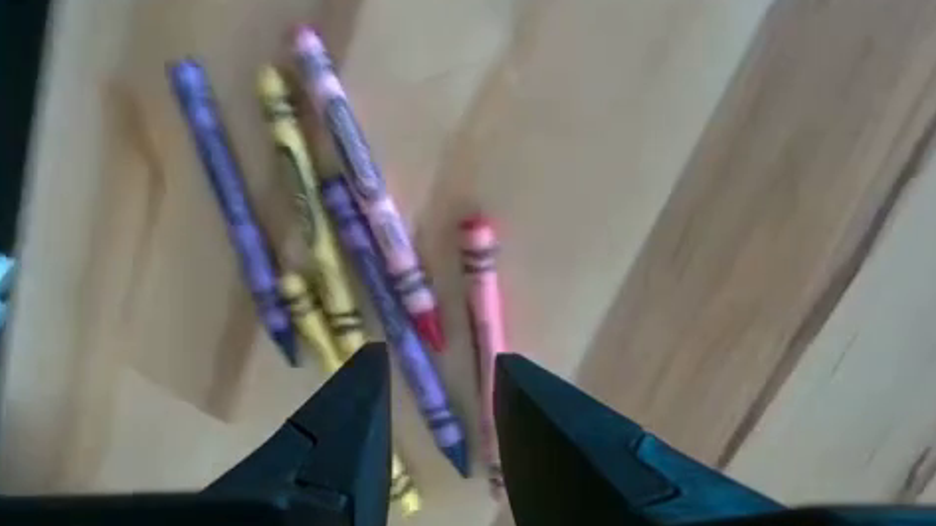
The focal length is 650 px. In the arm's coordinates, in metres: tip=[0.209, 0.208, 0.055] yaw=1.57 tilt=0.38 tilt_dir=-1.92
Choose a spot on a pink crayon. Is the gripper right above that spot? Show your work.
Pink crayon: pixel (479, 244)
Going straight down, the gripper lands at: (527, 285)
Gap right in the picture: about -0.013 m
Gap up in the picture: about 0.010 m
Picture right, in the arm's axes = (cos(yaw), sin(yaw)) = (cos(1.57), sin(1.57)) = (0.001, 1.000)
Picture up, in the arm's axes = (-sin(yaw), cos(yaw)) = (-1.000, 0.001)
Move = gap right * picture right + gap up * picture up = -0.013 * (0.001, 1.000) + 0.010 * (-1.000, 0.001) = (-0.010, -0.013) m
Target = tip + move = (0.209, 0.208) + (-0.010, -0.013) = (0.199, 0.195) m
Distance to move = sqrt((-0.010)^2 + (-0.013)^2) = 0.016 m
Lined up (within 0.02 m)? 0.016 < 0.02, so yes
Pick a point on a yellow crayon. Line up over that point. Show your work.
Yellow crayon: pixel (309, 321)
Going straight down, the gripper lands at: (527, 285)
Gap right in the picture: about -0.059 m
Gap up in the picture: about -0.014 m
Picture right, in the arm's axes = (cos(yaw), sin(yaw)) = (cos(1.57), sin(1.57)) = (0.001, 1.000)
Picture up, in the arm's axes = (-sin(yaw), cos(yaw)) = (-1.000, 0.001)
Move = gap right * picture right + gap up * picture up = -0.059 * (0.001, 1.000) + (-0.014) * (-1.000, 0.001) = (0.014, -0.059) m
Target = tip + move = (0.209, 0.208) + (0.014, -0.059) = (0.223, 0.149) m
Distance to move = sqrt(0.014^2 + (-0.059)^2) = 0.061 m
Already lined up (within 0.02 m)? 0.061 >= 0.02, so no
